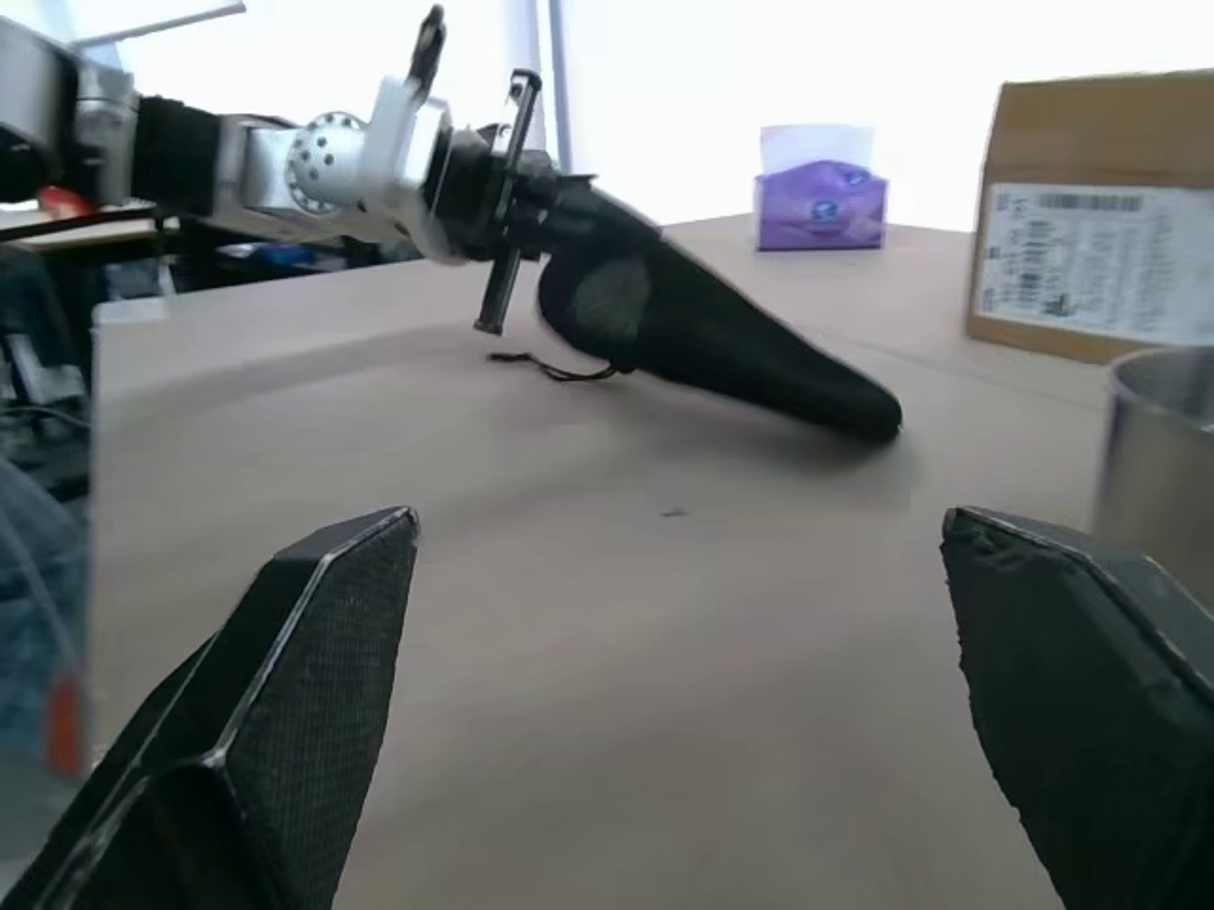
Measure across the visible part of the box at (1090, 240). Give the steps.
Physical size ≈ 13.9 cm
Edge pixels: (1090, 78), (1090, 361)
Apparent size = 361 − 78 = 283 px
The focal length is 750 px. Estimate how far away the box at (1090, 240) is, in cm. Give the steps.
Distance = focal length × physical size ÷ apparent size = 750 × 13.9 ÷ 283 = 36.8 cm
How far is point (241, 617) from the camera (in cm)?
6.8
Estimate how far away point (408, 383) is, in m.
0.40
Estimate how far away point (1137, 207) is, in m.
0.35
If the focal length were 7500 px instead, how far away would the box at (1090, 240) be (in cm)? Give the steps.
Distance = focal length × physical size ÷ apparent size = 7500 × 13.9 ÷ 283 = 368.4 cm
